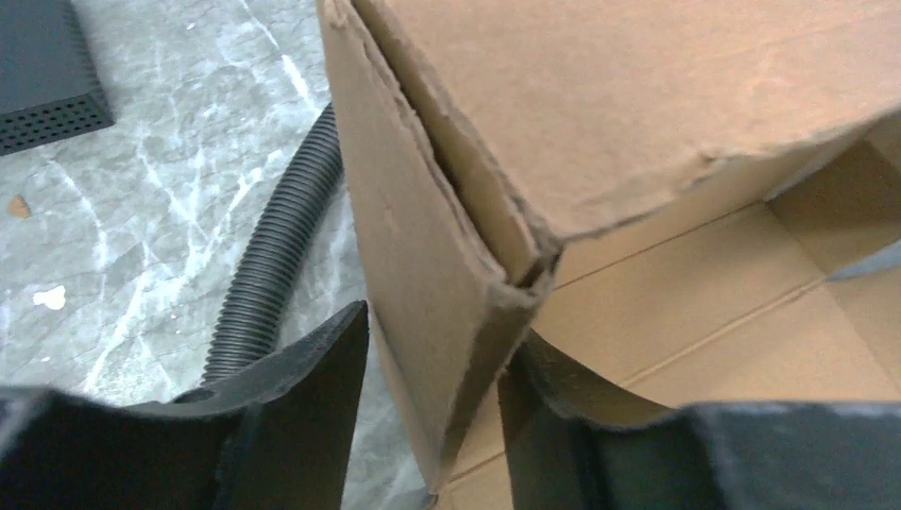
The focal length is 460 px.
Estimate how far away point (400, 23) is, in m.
0.070
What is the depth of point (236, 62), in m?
0.263
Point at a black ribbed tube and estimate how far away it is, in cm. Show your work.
Pixel: (245, 337)
Edges: (251, 237), (303, 257)
Apparent size = sqrt((303 - 251)**2 + (257 - 237)**2) = 56 px
True size ~ 2.5 cm
Depth = focal length * true size / apparent size = 460 * 2.5 / 56 = 20.5 cm
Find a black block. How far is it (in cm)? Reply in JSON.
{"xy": [54, 108], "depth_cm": 21.4}
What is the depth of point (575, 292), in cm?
23.4
